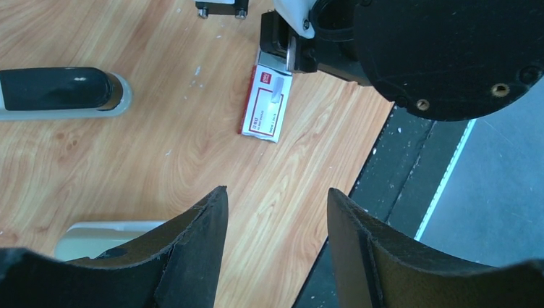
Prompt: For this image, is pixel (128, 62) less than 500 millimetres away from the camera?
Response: Yes

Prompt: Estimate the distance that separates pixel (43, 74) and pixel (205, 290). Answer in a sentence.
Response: Taking depth into account, pixel (43, 74) and pixel (205, 290) are 186 millimetres apart.

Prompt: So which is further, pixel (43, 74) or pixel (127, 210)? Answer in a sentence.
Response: Between pixel (43, 74) and pixel (127, 210), the more distant from the lens is pixel (127, 210).

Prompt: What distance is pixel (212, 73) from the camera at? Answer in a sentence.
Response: Looking through the camera, pixel (212, 73) is about 295 millimetres away.

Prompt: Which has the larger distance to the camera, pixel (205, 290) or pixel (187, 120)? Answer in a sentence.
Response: In this photo, of pixel (205, 290) and pixel (187, 120), the more distant one is pixel (187, 120).

